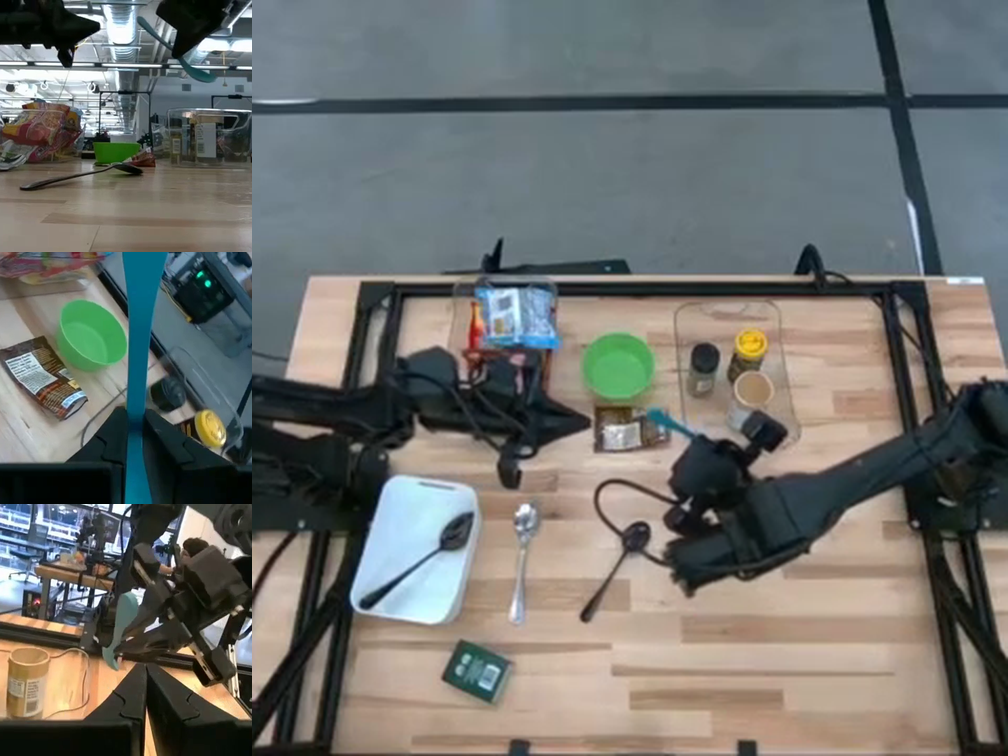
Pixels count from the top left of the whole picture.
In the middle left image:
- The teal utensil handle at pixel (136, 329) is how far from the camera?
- approximately 85 millimeters
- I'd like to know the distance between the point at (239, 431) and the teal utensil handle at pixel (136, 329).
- approximately 353 millimeters
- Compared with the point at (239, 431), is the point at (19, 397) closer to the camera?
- yes
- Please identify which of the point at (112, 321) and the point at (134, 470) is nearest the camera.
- the point at (134, 470)
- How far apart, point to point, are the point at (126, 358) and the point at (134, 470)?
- approximately 344 millimeters
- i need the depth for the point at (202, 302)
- approximately 2740 millimeters
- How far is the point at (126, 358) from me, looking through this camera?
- approximately 432 millimeters
